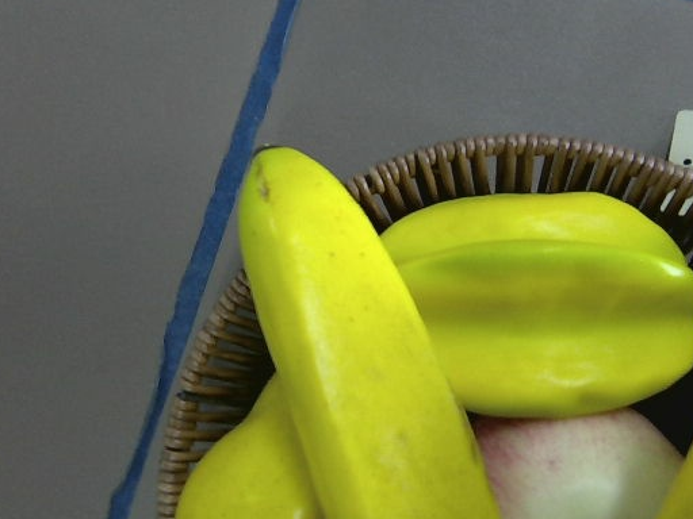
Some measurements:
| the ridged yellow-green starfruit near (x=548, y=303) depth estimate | 6.5 in. |
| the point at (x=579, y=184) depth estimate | 7.8 in. |
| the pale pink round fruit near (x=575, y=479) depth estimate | 6.3 in. |
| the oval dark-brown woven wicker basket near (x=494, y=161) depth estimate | 8.1 in. |
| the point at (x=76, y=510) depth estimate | 9.9 in. |
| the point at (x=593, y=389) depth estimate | 6.6 in. |
